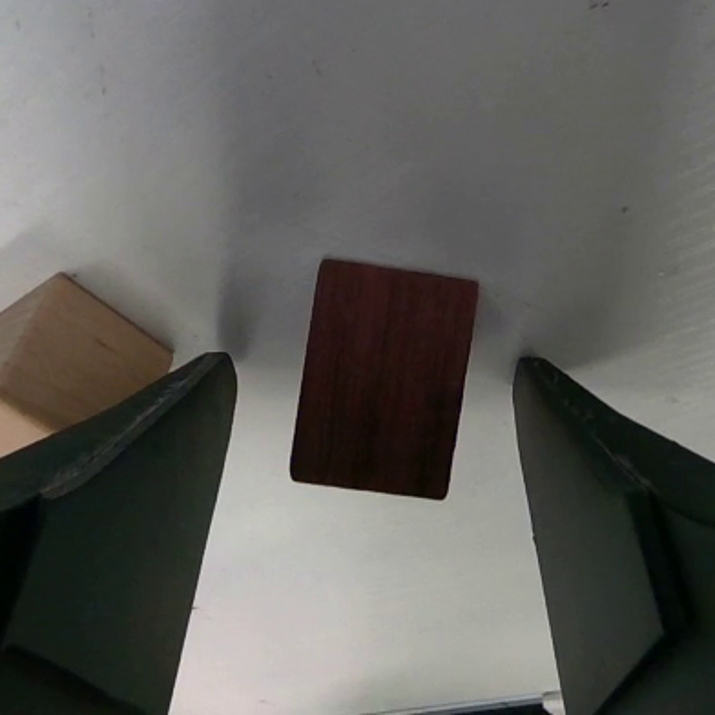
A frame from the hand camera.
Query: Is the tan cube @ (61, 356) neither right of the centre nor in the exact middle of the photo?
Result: yes
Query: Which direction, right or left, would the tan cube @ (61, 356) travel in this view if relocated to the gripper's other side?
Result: right
